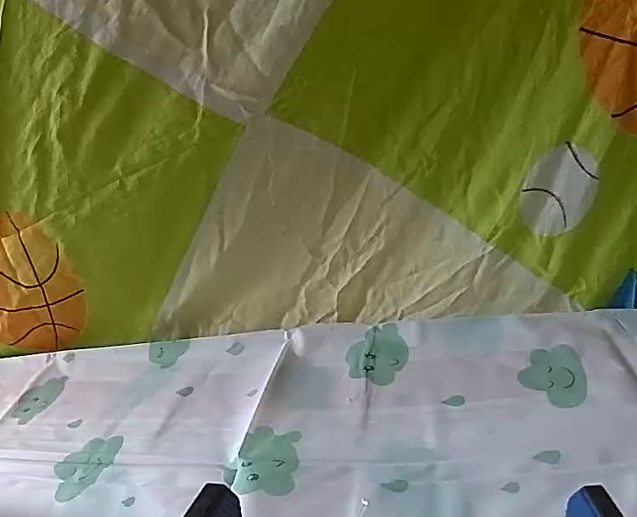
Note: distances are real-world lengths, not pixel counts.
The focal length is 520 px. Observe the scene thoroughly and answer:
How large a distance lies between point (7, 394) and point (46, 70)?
27.7 centimetres

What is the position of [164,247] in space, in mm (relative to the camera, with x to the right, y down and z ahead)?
(-122, -12, 401)

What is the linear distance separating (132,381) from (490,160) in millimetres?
314

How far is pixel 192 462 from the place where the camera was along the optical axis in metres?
0.278

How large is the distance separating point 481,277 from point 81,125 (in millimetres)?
325

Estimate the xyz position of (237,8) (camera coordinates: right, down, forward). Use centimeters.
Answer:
(-5.9, -16.9, 32.0)

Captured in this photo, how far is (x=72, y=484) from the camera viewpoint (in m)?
0.273

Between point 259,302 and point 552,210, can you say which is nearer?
point 552,210

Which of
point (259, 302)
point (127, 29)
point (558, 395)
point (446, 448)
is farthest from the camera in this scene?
point (259, 302)

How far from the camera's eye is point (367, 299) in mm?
407

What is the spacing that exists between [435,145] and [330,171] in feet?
0.251

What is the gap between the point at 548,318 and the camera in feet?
1.181

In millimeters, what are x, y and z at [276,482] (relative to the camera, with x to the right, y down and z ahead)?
(-23, 112, 246)

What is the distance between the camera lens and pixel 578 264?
361 mm

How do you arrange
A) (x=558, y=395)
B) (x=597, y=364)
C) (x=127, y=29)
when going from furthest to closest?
(x=127, y=29) → (x=597, y=364) → (x=558, y=395)

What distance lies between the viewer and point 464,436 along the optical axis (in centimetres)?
25.7

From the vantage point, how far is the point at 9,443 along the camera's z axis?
327 millimetres

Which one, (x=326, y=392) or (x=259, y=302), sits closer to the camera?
(x=326, y=392)

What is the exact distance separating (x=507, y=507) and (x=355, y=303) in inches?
8.97

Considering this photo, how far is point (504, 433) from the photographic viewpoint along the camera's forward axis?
9.93 inches

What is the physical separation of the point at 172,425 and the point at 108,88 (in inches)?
9.43

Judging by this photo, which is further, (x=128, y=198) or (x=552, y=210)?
(x=128, y=198)

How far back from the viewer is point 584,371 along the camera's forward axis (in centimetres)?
29.0
